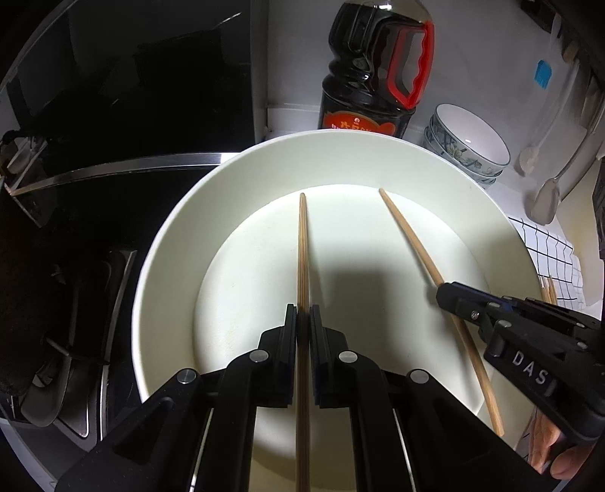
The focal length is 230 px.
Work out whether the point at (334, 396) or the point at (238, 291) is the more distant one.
The point at (238, 291)
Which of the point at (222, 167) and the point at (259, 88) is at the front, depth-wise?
The point at (222, 167)
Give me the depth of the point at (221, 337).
Approximately 14 centimeters
